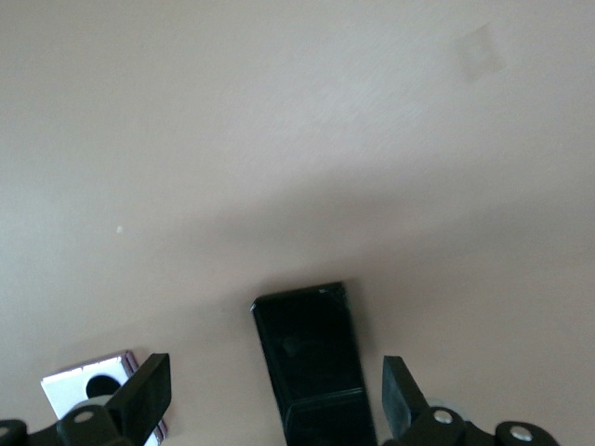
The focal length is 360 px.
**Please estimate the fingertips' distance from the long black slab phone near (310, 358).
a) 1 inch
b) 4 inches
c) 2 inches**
b)

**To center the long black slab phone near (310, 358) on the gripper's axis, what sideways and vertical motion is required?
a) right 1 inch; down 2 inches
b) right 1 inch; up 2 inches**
a)

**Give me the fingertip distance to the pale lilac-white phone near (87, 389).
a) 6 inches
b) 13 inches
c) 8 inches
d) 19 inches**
c)

